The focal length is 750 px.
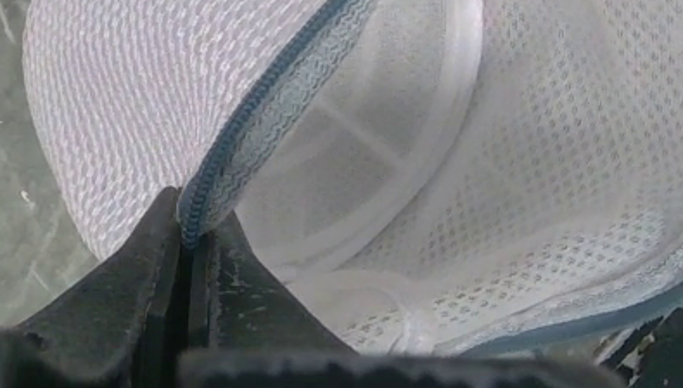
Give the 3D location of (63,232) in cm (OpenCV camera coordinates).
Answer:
(-9.8, 1.4, 25.4)

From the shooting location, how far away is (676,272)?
6.47 inches

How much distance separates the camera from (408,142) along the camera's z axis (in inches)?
7.51

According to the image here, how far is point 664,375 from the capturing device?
1.129 ft

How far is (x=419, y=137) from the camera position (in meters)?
0.191

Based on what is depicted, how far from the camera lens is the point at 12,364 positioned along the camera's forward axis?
0.112ft

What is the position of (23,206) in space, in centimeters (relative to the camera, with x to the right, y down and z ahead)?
(-11.0, 0.5, 24.8)

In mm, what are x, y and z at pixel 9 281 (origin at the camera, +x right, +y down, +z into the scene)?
(-117, 31, 252)

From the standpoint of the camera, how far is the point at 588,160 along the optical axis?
17.3 centimetres

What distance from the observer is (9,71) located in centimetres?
23.7

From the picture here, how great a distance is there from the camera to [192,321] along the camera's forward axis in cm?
8.4

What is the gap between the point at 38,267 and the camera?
0.834 ft

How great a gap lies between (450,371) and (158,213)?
93 millimetres
